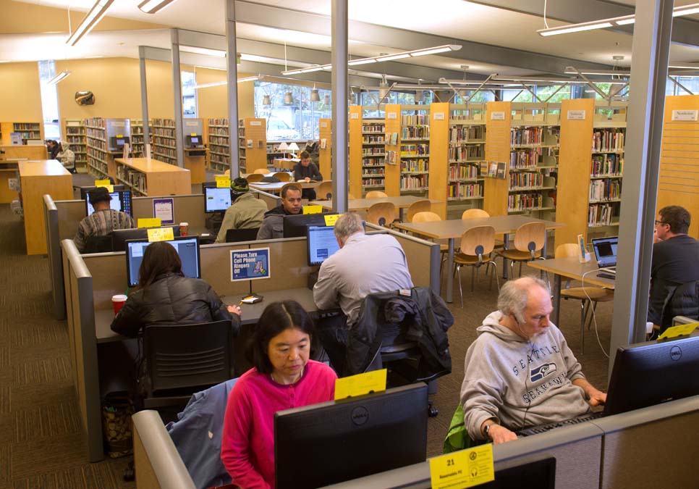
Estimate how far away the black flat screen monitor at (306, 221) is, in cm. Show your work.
Endpoints: (282, 227), (325, 223)
Real size: about 34.7 cm
Apparent size = sqrt((325 - 282)^2 + (227 - 223)^2) = 43 px
Focal length: about 610 px
Distance = focal length * real size / apparent size = 610 * 34.7 / 43 = 492.3 cm
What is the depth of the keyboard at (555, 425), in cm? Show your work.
Endpoints: (518, 434), (603, 414)
Real size: about 29.3 cm
Apparent size = sqrt((603 - 518)^2 + (434 - 414)^2) = 87 px
Distance = focal length * real size / apparent size = 610 * 29.3 / 87 = 205.4 cm
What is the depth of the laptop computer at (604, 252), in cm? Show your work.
Endpoints: (604, 237), (604, 268)
Real size: about 25.2 cm
Apparent size = 268 - 237 = 31 px
Distance = focal length * real size / apparent size = 610 * 25.2 / 31 = 495.9 cm
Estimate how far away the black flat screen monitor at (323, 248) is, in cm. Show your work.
Endpoints: (318, 225), (318, 265)
Real size: about 30.3 cm
Apparent size = 265 - 225 = 40 px
Distance = focal length * real size / apparent size = 610 * 30.3 / 40 = 462.1 cm
